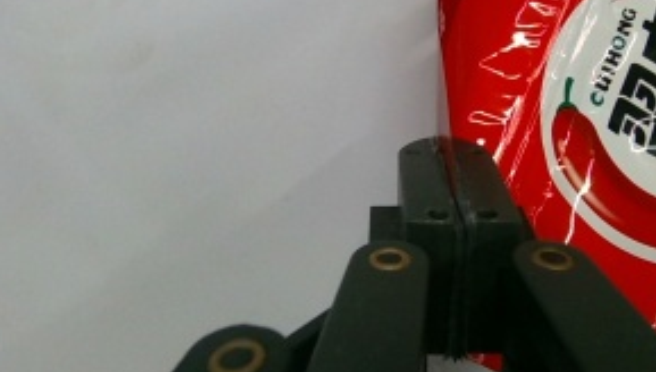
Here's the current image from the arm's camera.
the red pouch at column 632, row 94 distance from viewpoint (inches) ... 4.4
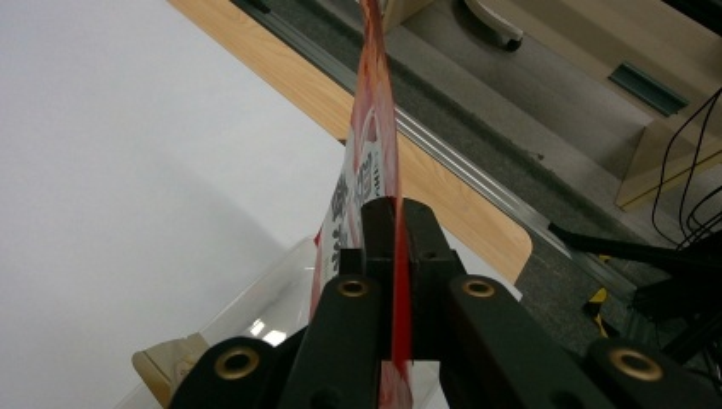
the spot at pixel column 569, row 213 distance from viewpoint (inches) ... 50.7
